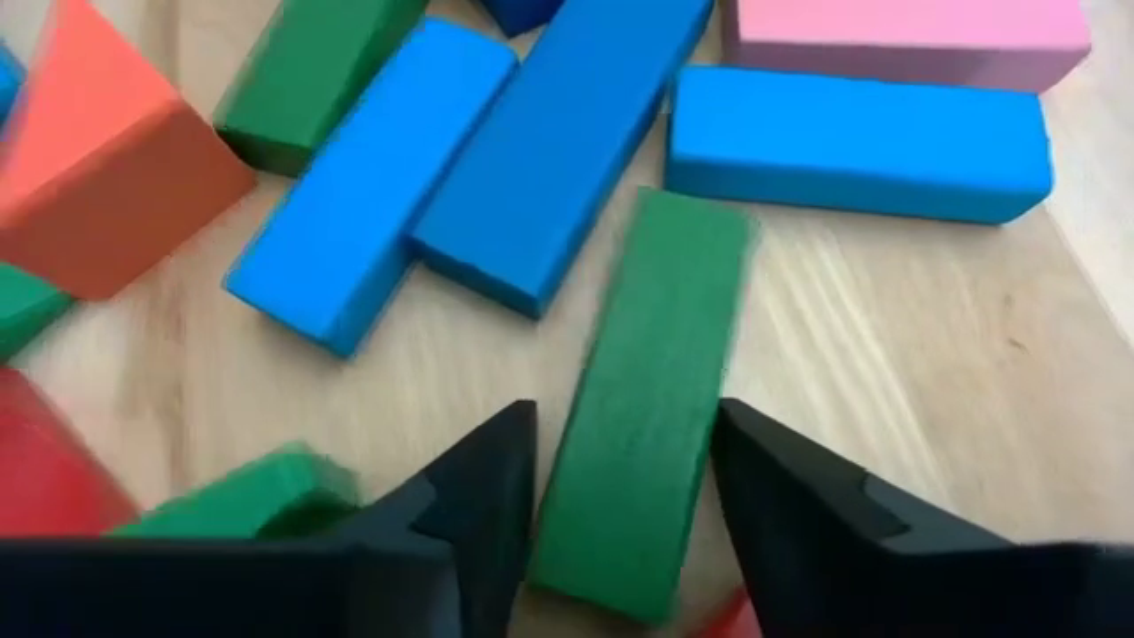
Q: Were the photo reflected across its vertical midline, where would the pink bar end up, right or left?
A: left
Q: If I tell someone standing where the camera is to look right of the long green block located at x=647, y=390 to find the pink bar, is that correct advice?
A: yes
